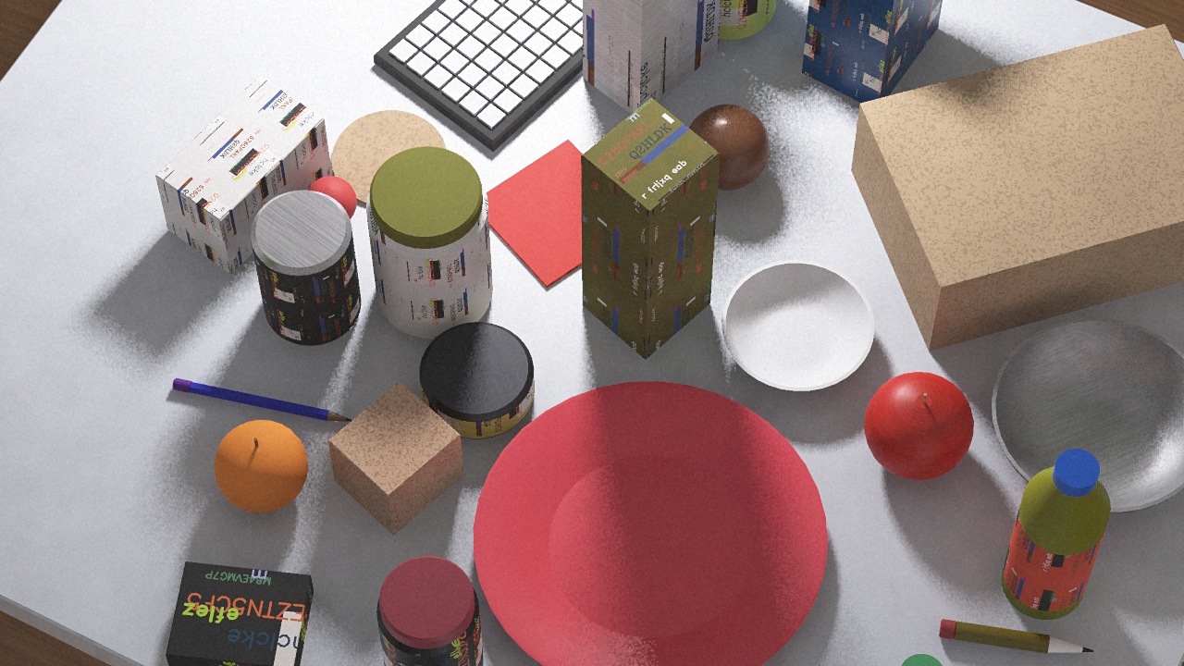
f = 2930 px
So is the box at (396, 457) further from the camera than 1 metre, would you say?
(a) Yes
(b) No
a
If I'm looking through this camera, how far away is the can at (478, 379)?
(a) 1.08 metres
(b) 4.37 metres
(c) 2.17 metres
c
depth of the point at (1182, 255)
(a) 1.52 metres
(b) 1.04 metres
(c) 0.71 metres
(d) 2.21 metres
d
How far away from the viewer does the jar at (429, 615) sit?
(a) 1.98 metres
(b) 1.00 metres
a
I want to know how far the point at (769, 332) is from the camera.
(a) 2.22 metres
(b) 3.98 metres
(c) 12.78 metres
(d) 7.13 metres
a
